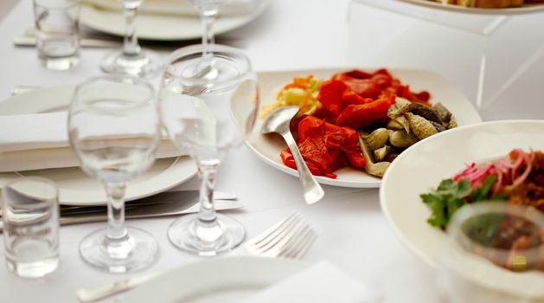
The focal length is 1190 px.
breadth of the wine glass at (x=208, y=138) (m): 0.069
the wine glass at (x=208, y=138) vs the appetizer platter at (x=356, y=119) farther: appetizer platter
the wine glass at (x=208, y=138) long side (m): 0.190
